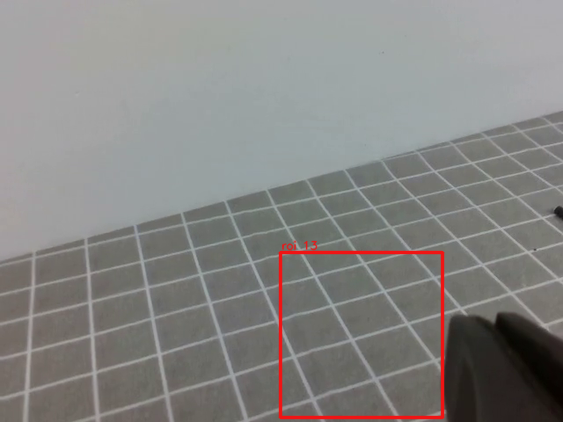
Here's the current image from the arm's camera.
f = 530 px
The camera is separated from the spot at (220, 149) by 52.4 cm.
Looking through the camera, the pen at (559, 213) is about 49.8 cm away.
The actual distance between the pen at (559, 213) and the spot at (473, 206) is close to 7.5 cm.
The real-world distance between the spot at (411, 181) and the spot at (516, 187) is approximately 10.3 cm.
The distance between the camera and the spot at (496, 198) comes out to 52.8 cm.
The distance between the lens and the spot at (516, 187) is 54.0 cm.
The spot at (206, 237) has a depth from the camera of 51.3 cm.
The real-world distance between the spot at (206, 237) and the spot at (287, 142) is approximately 12.7 cm.
